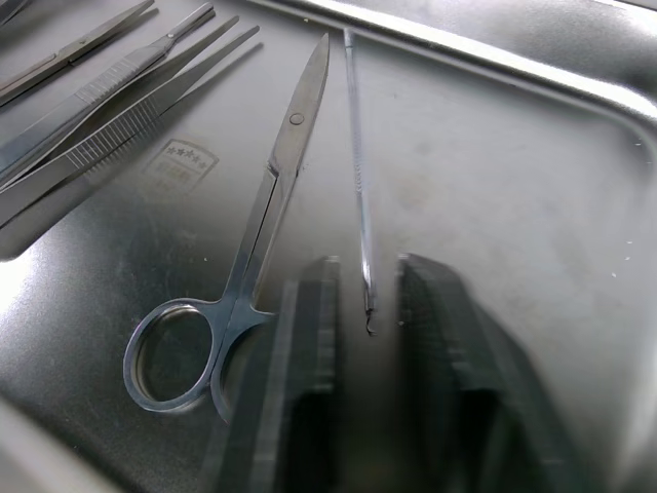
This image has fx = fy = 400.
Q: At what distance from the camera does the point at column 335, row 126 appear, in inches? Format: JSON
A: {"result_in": 5.1}
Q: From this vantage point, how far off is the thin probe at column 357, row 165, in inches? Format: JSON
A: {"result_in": 4.8}
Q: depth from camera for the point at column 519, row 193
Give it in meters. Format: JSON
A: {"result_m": 0.115}
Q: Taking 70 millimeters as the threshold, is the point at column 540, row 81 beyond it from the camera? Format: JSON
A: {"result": true}
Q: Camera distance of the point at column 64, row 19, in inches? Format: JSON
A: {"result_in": 6.6}
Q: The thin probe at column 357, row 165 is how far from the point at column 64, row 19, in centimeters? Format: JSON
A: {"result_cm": 14.6}
